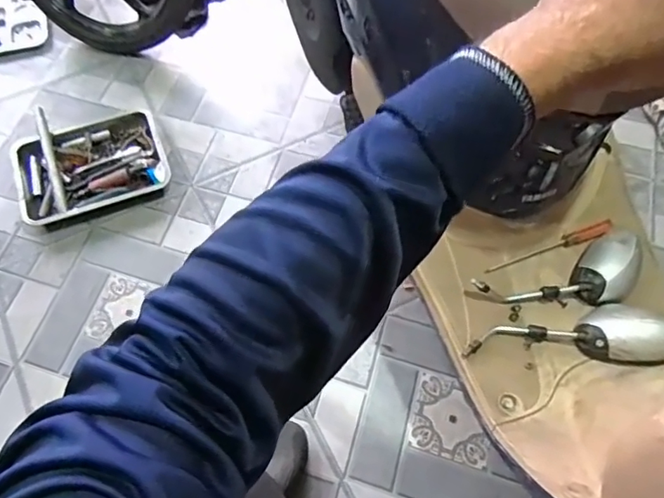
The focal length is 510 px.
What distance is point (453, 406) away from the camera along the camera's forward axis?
1037mm

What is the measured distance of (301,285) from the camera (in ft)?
0.78

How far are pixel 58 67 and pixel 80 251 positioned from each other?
2.114 ft

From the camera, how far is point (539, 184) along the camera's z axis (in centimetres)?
85.8

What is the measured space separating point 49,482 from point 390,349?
93.4 centimetres

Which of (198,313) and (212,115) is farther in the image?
(212,115)

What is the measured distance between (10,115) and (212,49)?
602 mm

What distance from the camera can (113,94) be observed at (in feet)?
4.32

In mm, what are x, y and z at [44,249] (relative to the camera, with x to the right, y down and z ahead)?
(-678, 1, 1130)

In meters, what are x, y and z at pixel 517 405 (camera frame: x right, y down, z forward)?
(0.263, 0.225, 0.760)

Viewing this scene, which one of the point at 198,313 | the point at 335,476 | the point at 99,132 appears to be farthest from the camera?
the point at 99,132

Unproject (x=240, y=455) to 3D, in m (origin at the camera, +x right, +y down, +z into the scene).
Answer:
(-0.050, 0.112, 0.270)

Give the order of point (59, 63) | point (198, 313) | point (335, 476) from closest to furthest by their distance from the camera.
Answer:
point (198, 313) < point (335, 476) < point (59, 63)

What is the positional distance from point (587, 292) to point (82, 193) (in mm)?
1077

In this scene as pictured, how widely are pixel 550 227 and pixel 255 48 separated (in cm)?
105.3

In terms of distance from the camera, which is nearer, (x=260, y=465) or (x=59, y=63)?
(x=260, y=465)

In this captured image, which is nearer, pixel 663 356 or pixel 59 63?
pixel 663 356

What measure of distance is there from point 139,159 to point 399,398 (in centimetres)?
81.7

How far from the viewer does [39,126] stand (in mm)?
1187

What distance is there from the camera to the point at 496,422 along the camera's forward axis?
74.1 centimetres

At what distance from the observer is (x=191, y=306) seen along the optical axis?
245 mm

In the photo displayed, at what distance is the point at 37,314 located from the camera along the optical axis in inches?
43.08

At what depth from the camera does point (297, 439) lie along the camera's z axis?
37.58 inches
